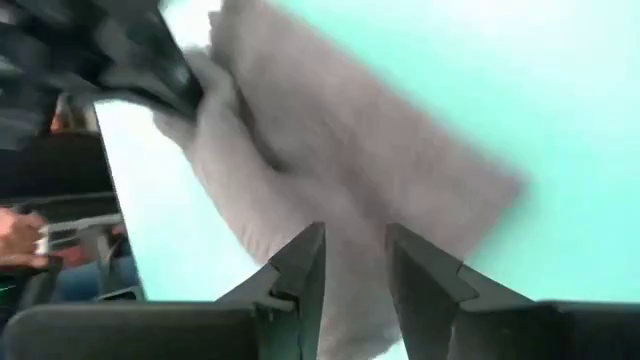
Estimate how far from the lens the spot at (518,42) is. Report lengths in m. 0.144
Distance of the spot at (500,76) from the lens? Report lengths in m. 0.148
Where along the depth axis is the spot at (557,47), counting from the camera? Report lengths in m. 0.135
